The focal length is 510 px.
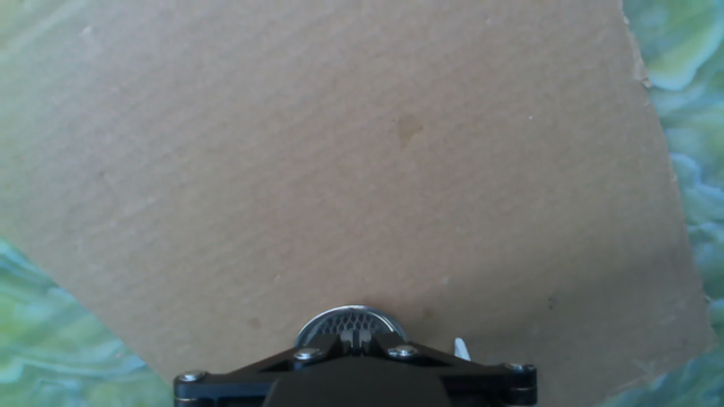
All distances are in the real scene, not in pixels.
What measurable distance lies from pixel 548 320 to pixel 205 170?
0.678 feet

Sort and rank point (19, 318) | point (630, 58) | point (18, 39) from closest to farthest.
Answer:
point (18, 39), point (630, 58), point (19, 318)

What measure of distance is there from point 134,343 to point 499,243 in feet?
0.656

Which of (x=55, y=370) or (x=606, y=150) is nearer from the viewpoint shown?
(x=606, y=150)

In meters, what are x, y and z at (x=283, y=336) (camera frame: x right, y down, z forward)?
(-0.045, 0.075, 0.280)

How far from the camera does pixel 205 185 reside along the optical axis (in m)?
0.233

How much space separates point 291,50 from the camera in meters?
0.209

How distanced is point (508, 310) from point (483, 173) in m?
0.090

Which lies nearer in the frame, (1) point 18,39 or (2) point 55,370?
(1) point 18,39

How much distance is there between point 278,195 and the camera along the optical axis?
23.9 cm

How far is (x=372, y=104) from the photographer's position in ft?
0.733

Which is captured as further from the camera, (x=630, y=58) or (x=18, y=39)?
(x=630, y=58)

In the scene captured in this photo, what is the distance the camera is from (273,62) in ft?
0.691

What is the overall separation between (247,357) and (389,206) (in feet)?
0.395

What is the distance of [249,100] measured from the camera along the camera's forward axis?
217 mm

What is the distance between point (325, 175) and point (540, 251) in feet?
0.403

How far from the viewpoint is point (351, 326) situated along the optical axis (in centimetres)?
26.5

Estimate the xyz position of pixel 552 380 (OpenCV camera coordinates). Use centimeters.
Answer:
(11.7, 11.3, 32.0)

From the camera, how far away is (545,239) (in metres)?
0.268

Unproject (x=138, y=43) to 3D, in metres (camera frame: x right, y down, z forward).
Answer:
(-0.089, -0.061, 0.202)

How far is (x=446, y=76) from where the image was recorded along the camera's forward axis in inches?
8.71

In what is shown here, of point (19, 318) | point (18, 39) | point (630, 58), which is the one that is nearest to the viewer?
point (18, 39)

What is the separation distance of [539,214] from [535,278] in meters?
0.041
